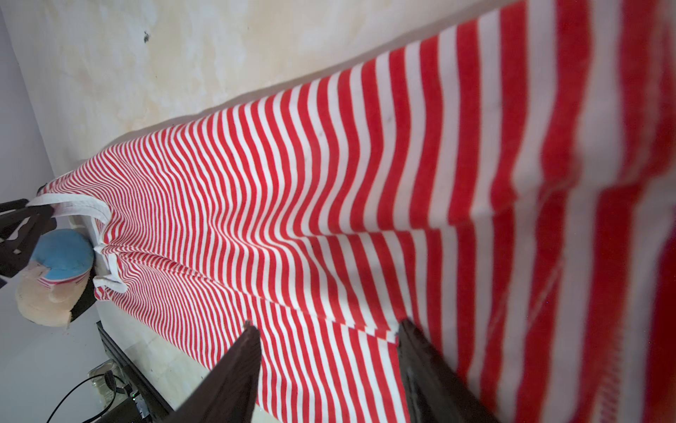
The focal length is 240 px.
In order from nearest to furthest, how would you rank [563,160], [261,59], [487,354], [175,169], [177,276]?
[563,160], [487,354], [261,59], [175,169], [177,276]

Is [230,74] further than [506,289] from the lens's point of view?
Yes

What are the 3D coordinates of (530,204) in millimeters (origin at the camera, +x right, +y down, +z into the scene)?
(55, 0, 65)

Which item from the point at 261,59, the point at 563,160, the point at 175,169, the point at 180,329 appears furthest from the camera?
the point at 180,329

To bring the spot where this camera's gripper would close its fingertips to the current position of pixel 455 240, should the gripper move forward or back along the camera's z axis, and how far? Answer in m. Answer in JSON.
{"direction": "back", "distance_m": 0.017}

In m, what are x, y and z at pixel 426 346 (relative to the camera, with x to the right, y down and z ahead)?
(0.032, 0.045, 0.080)

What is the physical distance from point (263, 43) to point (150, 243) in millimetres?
220

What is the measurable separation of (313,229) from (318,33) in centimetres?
7.6

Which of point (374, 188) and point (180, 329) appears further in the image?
point (180, 329)

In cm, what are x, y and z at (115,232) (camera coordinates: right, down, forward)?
(-28.0, 3.3, 30.7)

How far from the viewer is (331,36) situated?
92mm

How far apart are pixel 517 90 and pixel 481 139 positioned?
0.53 inches

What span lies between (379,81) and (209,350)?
24.0 cm

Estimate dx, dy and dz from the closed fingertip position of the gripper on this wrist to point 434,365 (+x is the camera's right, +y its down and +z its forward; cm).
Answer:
(3.1, -0.5, -2.3)

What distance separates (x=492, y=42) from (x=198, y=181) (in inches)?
6.49

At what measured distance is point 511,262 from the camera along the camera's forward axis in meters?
0.07

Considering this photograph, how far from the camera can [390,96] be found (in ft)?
0.26

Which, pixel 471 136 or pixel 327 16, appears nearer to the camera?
pixel 471 136

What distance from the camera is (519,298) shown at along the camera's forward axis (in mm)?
72

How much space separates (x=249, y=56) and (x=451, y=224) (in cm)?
11.7

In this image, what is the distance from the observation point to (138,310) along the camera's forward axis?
318 millimetres

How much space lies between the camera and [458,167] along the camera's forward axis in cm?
7.3

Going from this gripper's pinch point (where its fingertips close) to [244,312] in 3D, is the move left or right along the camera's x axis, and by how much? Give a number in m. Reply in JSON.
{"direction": "left", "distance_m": 0.060}

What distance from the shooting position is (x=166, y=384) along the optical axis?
34.5 cm

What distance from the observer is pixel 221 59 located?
130 mm

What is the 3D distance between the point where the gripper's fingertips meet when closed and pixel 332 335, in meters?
0.03

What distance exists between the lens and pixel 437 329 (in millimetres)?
87
